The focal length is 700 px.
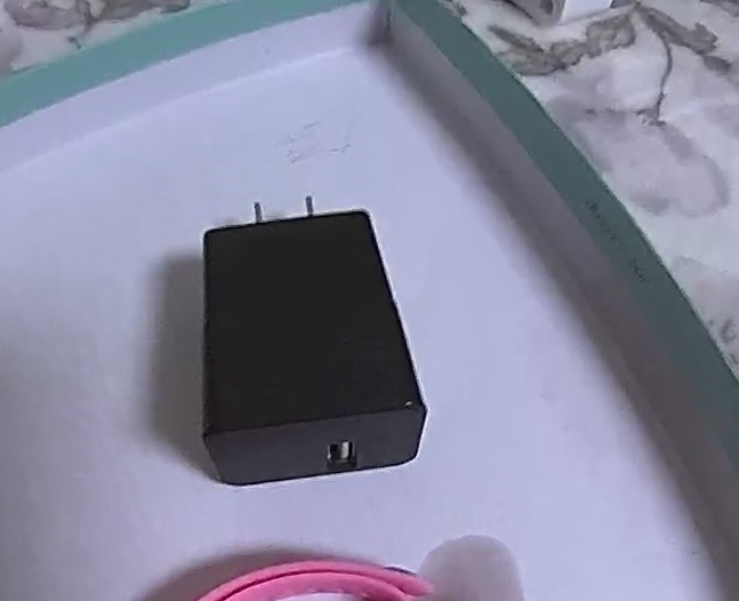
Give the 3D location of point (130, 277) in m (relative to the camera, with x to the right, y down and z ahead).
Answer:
(-0.061, -0.007, 0.176)

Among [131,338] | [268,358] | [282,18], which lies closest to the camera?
[268,358]

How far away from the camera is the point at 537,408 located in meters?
0.161

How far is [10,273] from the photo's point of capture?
17.6 centimetres

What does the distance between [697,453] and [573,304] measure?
0.049 m

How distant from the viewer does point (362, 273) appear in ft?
0.476

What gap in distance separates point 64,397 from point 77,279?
0.113 ft

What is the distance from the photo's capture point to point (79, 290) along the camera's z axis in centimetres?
17.3

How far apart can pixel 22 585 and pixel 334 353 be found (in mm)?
87

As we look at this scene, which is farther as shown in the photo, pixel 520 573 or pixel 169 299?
pixel 169 299

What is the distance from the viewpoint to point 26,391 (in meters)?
0.158

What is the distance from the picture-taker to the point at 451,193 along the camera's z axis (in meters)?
0.193

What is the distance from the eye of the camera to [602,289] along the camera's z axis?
17.1 cm

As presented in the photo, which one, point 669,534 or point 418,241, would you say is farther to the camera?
point 418,241

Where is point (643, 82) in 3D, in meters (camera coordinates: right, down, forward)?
(0.097, -0.080, 0.230)

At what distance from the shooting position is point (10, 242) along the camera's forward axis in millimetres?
182

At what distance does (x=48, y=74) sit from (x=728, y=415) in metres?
0.197

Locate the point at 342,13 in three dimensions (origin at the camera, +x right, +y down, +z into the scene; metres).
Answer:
(-0.007, -0.093, 0.214)

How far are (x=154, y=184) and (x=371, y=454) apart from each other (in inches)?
4.05

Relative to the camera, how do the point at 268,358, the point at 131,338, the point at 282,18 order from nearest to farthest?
the point at 268,358 → the point at 131,338 → the point at 282,18

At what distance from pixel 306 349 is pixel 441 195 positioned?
0.077 metres

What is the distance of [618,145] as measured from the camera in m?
0.211

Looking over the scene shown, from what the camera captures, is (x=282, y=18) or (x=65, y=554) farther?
(x=282, y=18)
